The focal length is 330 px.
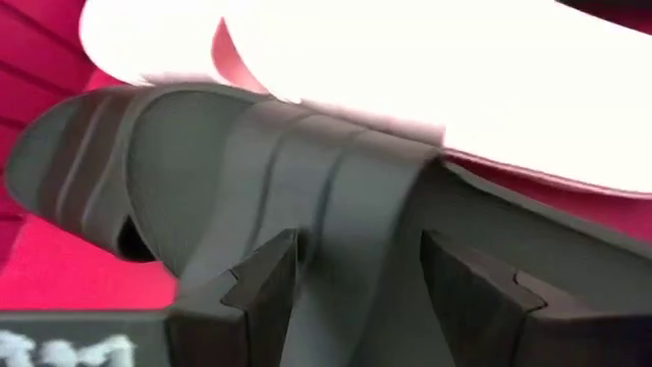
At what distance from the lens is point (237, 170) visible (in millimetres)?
125

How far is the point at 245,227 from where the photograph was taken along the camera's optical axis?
0.121m

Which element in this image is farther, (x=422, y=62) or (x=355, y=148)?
(x=422, y=62)

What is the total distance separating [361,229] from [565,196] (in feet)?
0.364

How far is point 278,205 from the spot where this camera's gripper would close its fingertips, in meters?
0.030

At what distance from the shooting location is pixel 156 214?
14.7 centimetres

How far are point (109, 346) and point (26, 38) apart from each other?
0.788ft

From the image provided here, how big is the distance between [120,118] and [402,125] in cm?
13.8

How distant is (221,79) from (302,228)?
0.102 metres

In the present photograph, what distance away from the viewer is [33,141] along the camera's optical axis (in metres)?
0.186

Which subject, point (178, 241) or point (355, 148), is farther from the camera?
point (178, 241)

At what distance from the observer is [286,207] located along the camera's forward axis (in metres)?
0.114

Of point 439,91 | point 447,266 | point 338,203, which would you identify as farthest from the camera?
point 439,91

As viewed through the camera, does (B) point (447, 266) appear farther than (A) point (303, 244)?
No

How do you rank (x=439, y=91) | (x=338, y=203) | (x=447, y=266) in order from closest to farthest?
(x=447, y=266)
(x=338, y=203)
(x=439, y=91)

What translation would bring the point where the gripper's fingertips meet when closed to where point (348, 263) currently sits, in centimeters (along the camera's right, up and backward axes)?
(-0.4, -0.7, 0.3)

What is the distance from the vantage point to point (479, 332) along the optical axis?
2.84 inches

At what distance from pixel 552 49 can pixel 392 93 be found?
0.064 m

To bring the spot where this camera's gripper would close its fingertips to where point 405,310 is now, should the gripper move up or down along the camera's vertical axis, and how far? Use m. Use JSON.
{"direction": "down", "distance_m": 0.026}

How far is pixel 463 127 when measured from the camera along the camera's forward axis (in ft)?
0.451

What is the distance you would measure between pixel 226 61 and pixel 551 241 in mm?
171

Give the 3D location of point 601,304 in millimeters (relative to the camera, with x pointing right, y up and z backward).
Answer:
(98, -43, -117)

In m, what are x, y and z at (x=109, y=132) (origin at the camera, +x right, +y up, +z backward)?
(-0.111, 0.027, -0.166)

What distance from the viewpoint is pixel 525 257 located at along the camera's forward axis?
0.124 m

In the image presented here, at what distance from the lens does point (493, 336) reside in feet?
0.220

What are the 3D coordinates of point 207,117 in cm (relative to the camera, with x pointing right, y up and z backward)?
(-5.2, 2.9, -14.2)

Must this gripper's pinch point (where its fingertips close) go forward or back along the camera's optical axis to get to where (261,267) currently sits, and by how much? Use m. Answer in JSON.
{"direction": "back", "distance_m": 0.034}
